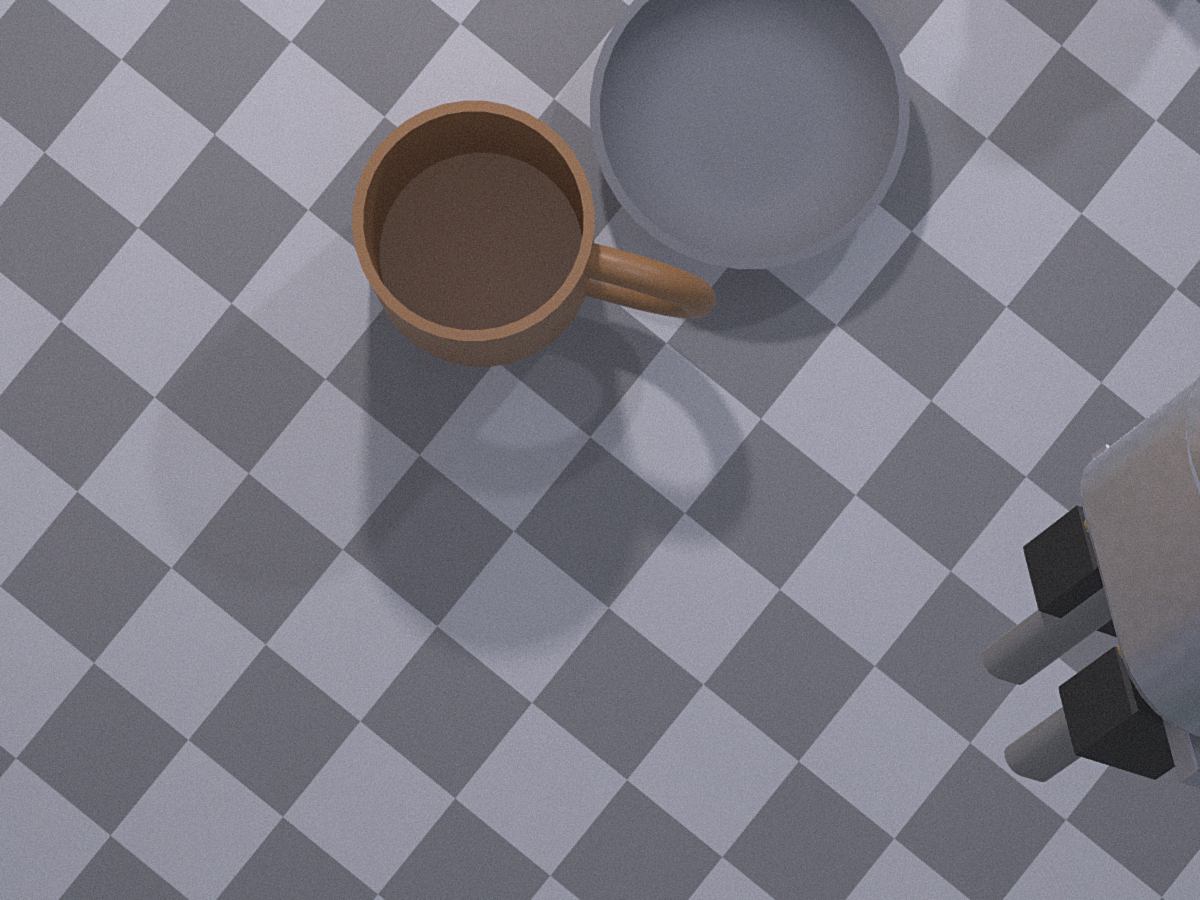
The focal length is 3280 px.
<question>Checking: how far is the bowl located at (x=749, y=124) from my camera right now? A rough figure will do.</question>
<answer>~96cm</answer>
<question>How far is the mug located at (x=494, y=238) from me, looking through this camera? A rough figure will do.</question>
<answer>~96cm</answer>
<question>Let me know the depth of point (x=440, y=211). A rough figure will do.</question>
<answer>~96cm</answer>
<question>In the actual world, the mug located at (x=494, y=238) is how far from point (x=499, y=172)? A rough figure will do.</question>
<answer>~2cm</answer>
